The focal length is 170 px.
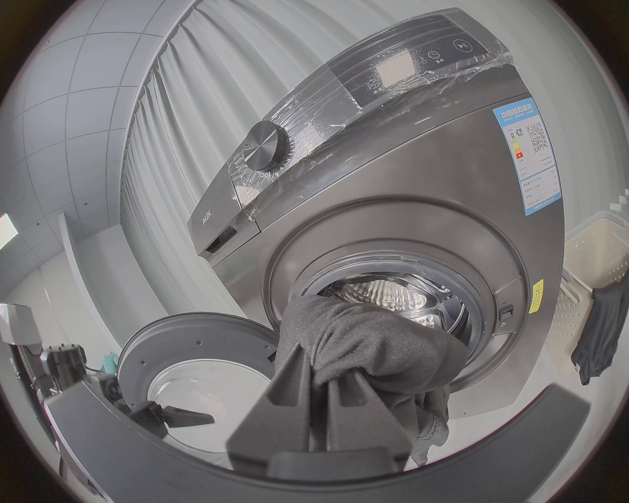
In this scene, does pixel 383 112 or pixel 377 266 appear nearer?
pixel 383 112

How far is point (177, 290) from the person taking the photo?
186.2 cm

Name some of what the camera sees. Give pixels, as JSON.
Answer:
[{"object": "garment", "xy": [374, 340]}]

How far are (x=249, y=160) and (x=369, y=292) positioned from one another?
54.5 centimetres

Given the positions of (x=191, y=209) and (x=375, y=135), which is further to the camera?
(x=191, y=209)

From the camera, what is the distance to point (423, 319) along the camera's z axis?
0.490 meters

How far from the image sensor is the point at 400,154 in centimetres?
13.8

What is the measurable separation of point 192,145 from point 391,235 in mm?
1322

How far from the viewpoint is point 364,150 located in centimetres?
14.8

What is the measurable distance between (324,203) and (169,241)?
201.8 cm

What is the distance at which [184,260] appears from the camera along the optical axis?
1438mm

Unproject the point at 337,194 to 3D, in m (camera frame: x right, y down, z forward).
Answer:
(0.024, -0.063, 0.181)

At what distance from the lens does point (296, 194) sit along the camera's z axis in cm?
19.7

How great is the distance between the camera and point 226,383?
0.822 ft

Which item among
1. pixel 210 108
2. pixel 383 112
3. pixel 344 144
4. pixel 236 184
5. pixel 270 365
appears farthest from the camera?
pixel 210 108

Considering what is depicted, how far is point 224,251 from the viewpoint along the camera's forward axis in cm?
30.9

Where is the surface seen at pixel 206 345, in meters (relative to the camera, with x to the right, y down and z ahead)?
(-0.202, 0.175, 0.255)

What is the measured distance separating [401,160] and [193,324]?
0.392 m
